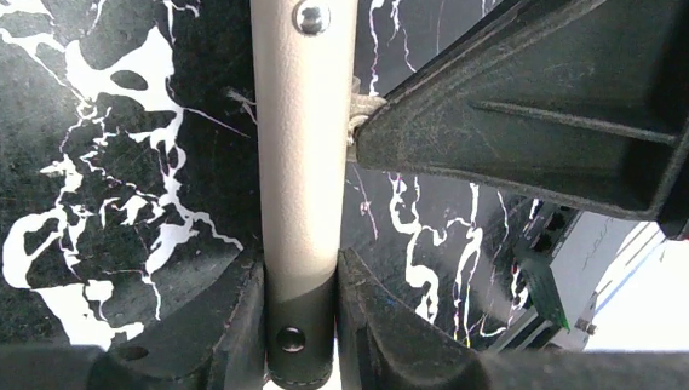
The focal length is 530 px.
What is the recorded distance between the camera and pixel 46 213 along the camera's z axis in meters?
0.126

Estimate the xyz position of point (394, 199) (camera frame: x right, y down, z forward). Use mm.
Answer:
(21, 2, 229)

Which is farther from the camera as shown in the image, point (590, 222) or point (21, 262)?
point (590, 222)

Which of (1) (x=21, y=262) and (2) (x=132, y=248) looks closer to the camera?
(1) (x=21, y=262)

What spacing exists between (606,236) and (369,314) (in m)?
0.331

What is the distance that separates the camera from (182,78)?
0.141 meters

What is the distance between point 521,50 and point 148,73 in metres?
0.095

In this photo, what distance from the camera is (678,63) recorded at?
0.126 m

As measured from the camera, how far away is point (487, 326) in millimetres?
344

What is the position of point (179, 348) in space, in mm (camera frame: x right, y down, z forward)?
(-24, 23, 76)

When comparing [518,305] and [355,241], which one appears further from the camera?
[518,305]

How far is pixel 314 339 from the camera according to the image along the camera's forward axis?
13.0cm

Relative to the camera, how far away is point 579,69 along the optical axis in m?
0.135

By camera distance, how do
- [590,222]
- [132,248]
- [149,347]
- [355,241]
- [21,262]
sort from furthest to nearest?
[590,222] > [355,241] > [132,248] > [21,262] > [149,347]

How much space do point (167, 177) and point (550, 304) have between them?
0.305m

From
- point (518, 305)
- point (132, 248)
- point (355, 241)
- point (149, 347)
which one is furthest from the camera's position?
point (518, 305)

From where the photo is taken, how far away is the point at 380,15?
188mm

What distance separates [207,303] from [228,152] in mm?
71

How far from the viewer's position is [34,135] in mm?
119

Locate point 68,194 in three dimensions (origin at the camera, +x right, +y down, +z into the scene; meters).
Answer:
(-0.071, 0.000, 0.129)

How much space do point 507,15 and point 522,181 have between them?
4.5 cm

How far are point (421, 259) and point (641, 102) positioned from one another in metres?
0.141

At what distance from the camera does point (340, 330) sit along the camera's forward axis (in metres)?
0.130
